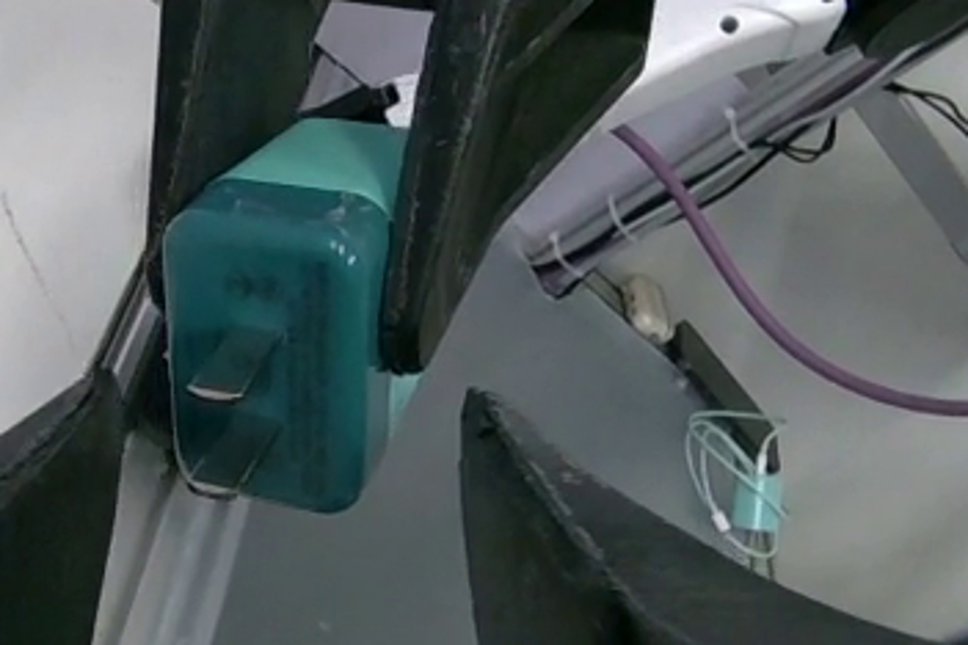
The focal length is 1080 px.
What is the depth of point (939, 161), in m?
0.742
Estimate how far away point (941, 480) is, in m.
1.130
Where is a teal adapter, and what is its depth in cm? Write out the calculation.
Location: (285, 398)
Opposite edges: (284, 136), (284, 503)
Apparent size = 503 − 136 = 367 px
Physical size ≈ 4.7 cm
Distance from the camera = focal length × physical size / apparent size = 1080 × 4.7 / 367 = 13.8 cm
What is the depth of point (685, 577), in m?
0.082
